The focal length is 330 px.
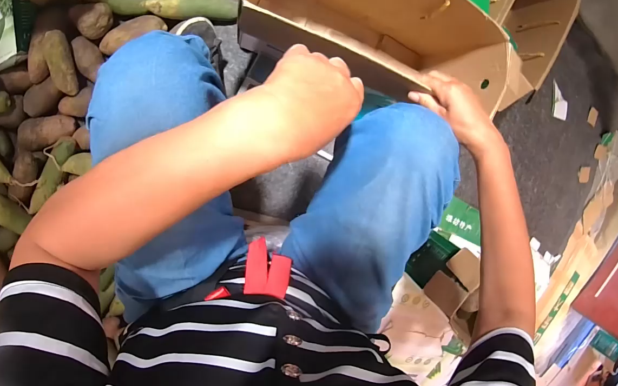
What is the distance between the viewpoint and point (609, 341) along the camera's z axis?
138.1cm

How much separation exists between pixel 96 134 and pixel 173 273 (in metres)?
0.177

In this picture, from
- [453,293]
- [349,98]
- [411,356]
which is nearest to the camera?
[349,98]

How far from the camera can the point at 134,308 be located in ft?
1.178

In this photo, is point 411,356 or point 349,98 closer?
point 349,98

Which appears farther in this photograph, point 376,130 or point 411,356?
point 411,356

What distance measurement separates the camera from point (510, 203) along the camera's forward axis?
12.95 inches

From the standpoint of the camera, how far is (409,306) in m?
0.903

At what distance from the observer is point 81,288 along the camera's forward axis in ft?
0.652

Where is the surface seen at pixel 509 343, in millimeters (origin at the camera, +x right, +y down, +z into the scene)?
(201, 154, 266)

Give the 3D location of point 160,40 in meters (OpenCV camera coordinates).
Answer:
(-0.115, -0.117, 0.219)

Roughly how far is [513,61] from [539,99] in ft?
1.981

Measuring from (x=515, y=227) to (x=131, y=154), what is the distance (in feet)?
1.239

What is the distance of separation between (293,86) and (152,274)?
245mm

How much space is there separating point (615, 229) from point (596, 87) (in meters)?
0.905

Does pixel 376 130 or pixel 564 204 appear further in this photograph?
pixel 564 204

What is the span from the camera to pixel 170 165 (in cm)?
19.7

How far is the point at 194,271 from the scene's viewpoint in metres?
0.349

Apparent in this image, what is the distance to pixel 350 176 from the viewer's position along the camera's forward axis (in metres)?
0.364

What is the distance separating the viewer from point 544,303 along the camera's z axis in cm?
108.9

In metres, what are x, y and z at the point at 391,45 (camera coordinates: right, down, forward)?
(0.164, -0.293, 0.603)

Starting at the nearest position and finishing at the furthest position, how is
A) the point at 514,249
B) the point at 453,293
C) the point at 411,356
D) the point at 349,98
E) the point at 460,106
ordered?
1. the point at 349,98
2. the point at 514,249
3. the point at 460,106
4. the point at 453,293
5. the point at 411,356

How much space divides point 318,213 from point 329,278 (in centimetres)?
8.4
